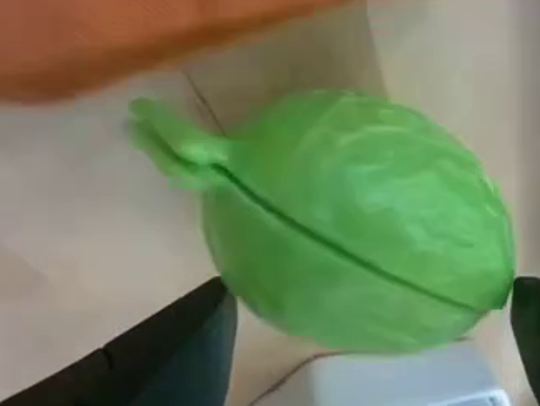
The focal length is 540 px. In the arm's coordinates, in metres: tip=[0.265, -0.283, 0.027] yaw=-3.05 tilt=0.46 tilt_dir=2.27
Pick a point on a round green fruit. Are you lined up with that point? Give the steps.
Round green fruit: at (358, 227)
Going straight down, the gripper lands at: (393, 301)
Error right in the picture ≈ -0.009 m
Error up in the picture ≈ 0.026 m
Picture right, in the arm's axes = (cos(yaw), sin(yaw)) = (cos(-3.05), sin(-3.05)) = (-0.996, -0.091)
Picture up, in the arm's axes = (-sin(yaw), cos(yaw)) = (0.091, -0.996)
Move = error right × picture right + error up × picture up = -0.009 × (-0.996, -0.091) + 0.026 × (0.091, -0.996) = (0.011, -0.025) m
Target = tip + move = (0.265, -0.283) + (0.011, -0.025) = (0.276, -0.308) m
Length of the move = √(0.011² + (-0.025)²) = 0.027 m
Lined up (within 0.02 m)? 0.027 ≥ 0.02, so no
